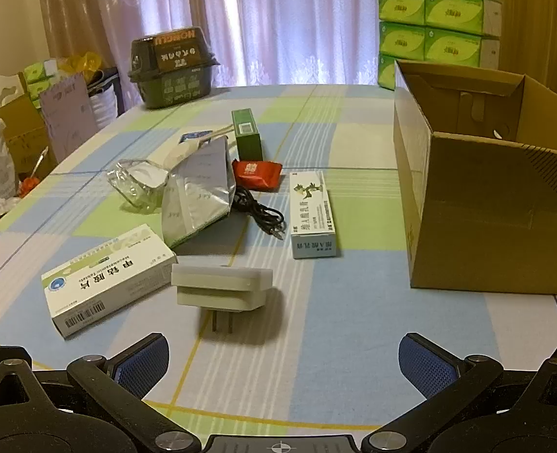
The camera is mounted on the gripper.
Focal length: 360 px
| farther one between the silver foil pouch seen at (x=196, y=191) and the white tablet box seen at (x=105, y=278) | The silver foil pouch. |
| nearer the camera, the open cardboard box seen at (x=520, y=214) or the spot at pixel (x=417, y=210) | The open cardboard box seen at (x=520, y=214). |
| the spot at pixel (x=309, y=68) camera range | 162.4 cm. |
